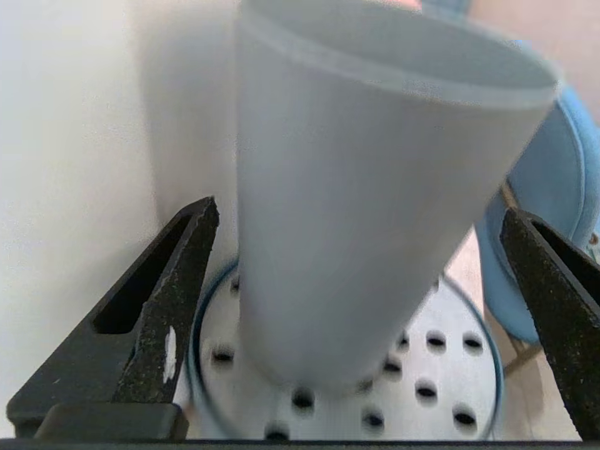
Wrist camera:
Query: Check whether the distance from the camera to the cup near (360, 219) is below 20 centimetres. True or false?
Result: true
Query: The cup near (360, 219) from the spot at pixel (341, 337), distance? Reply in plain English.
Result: Just about 5.3 centimetres.
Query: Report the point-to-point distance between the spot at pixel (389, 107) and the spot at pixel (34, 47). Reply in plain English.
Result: My estimate is 6.8 centimetres.
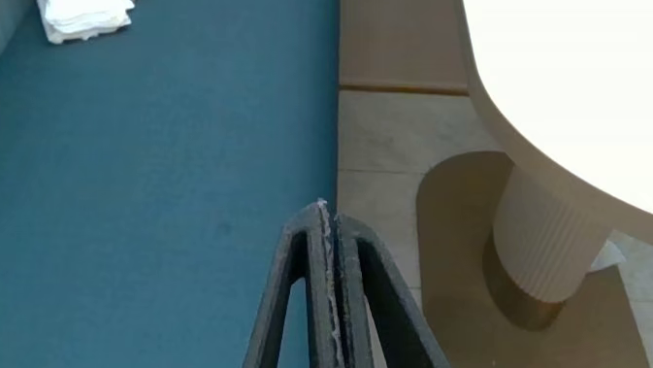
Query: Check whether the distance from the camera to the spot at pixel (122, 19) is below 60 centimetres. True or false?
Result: false
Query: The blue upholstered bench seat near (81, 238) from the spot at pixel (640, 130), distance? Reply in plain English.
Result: Just about 54.8 centimetres.
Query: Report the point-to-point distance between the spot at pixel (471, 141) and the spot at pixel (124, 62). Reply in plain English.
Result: My estimate is 87.4 centimetres.
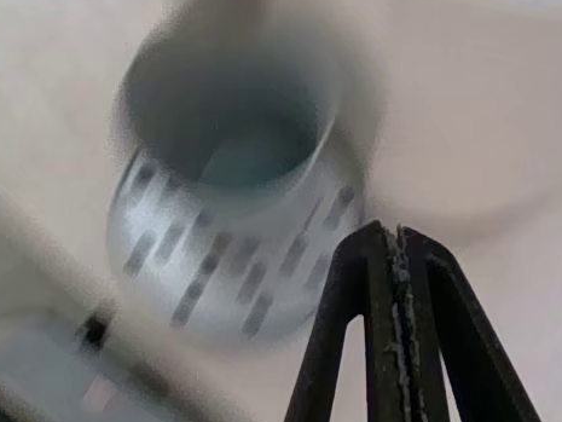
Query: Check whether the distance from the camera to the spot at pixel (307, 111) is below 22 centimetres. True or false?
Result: false
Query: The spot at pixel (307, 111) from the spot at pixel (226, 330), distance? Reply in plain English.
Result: Just about 11.3 centimetres.
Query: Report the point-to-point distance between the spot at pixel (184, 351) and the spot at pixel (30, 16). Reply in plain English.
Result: My estimate is 21.8 centimetres.
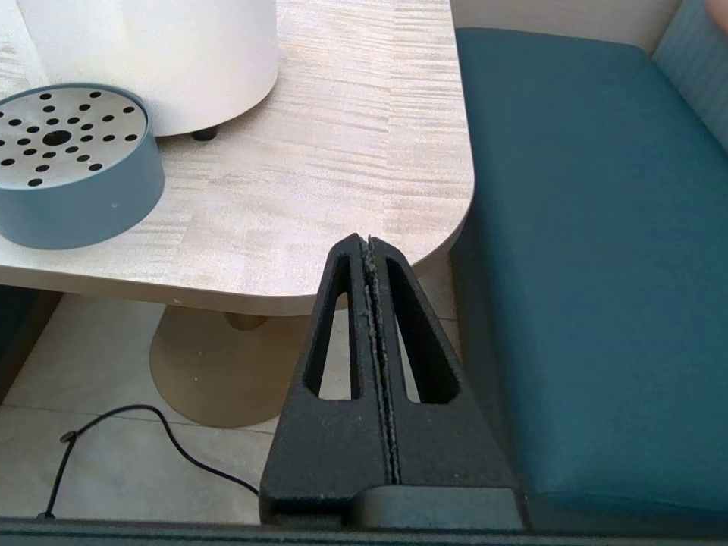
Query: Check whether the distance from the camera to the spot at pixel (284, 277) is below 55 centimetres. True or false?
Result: true
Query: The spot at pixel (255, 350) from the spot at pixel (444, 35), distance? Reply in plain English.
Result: Just about 76.2 centimetres.
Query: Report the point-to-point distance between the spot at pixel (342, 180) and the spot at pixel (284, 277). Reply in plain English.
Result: My estimate is 10.4 centimetres.
